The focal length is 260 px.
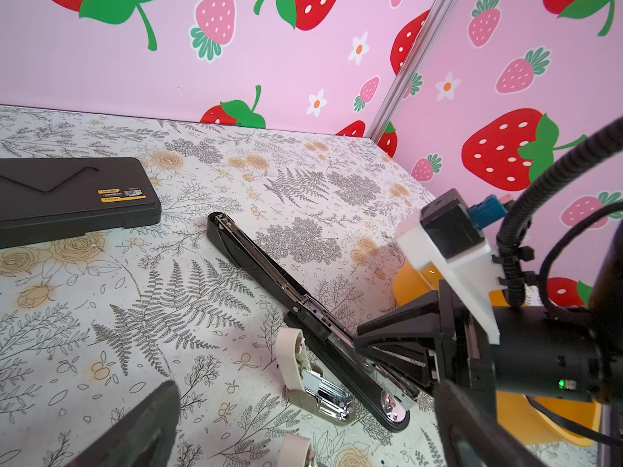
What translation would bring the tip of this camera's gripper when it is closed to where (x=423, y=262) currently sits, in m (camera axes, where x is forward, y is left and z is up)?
(0.083, -0.076, 0.036)

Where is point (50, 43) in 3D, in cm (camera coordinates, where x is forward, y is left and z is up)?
(34.7, 33.9, 23.2)

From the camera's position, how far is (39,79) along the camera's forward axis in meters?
0.36

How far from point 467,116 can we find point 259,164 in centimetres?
56.5

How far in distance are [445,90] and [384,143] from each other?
0.21 metres

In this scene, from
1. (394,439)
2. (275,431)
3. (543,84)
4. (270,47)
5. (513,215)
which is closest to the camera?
(513,215)

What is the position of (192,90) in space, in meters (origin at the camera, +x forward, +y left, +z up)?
(0.484, 0.216, 0.242)

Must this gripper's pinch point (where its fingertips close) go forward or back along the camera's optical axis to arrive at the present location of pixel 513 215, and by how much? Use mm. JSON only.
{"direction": "forward", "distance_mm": 58}

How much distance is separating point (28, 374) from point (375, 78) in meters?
0.83

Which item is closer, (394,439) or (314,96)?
(394,439)

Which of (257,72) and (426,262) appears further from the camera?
(257,72)

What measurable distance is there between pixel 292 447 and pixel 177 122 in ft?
1.60

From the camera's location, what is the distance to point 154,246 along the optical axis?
27.8 cm

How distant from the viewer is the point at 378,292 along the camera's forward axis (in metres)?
0.37

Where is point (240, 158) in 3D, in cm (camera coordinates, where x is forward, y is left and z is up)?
(46.0, 12.6, 12.1)

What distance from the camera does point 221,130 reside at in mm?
502

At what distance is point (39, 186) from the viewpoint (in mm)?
245

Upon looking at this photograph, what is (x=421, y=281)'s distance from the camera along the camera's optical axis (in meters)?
0.32

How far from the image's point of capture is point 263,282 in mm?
282

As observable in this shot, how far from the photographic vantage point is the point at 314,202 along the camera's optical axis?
45.9 centimetres

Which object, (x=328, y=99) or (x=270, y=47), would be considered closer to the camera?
(x=270, y=47)

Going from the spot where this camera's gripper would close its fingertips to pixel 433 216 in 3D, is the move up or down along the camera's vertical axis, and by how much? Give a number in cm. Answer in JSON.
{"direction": "up", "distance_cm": 6.4}

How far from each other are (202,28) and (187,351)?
0.46m

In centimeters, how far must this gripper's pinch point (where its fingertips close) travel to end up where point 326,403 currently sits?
15.5

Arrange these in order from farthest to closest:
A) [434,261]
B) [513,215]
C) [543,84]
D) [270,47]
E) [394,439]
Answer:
[543,84] > [270,47] > [394,439] > [434,261] > [513,215]

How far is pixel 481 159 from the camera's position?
675 mm

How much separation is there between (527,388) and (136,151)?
480 millimetres
